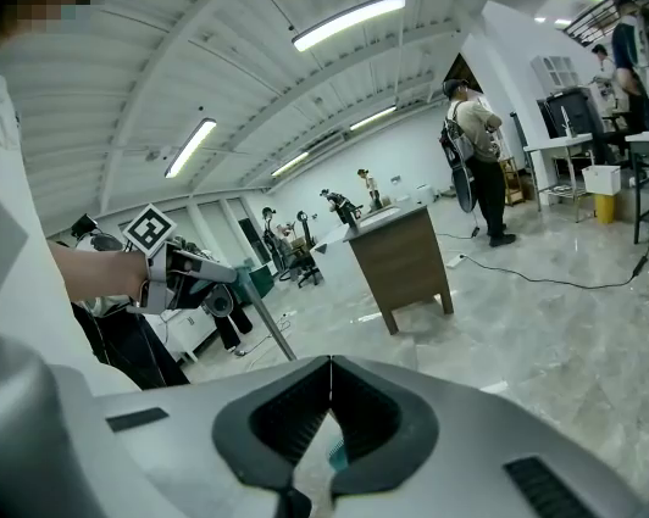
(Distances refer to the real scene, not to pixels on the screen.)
the spot at column 314, row 121 to the spot at column 300, row 274 straight line: 3.14 metres
sensor-to-spot at column 289, row 293 distance: 3.07 metres
camera-to-spot at column 300, row 274 distance: 3.41 metres
more remote of the spot at column 175, row 190 and the spot at column 251, row 240: the spot at column 251, row 240
